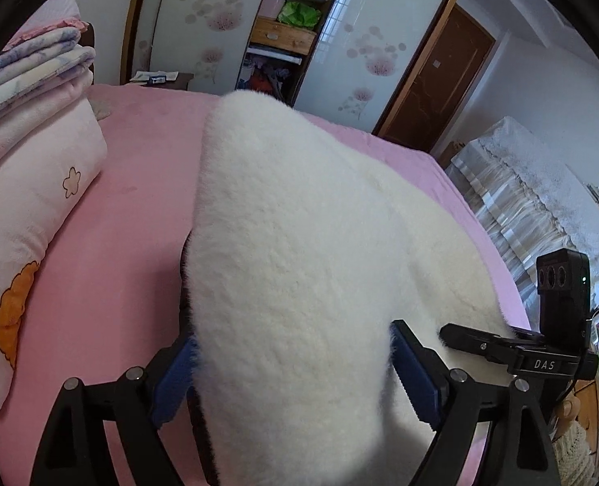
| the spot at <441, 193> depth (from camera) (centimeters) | 100 |
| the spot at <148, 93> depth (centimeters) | 82 |
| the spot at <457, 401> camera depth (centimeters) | 5 |
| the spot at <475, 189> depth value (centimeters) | 142 |
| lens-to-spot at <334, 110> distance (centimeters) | 171 |
